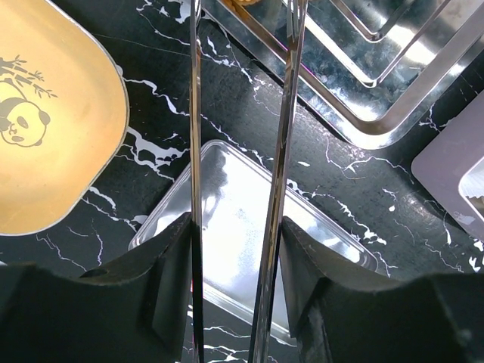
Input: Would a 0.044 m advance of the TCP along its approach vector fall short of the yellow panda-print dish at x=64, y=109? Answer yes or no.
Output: Yes.
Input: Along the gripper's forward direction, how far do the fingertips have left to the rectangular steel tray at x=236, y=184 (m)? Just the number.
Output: 0.069
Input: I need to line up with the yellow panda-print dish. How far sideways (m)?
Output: left: 0.121
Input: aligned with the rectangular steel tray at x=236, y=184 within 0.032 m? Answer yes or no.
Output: No.
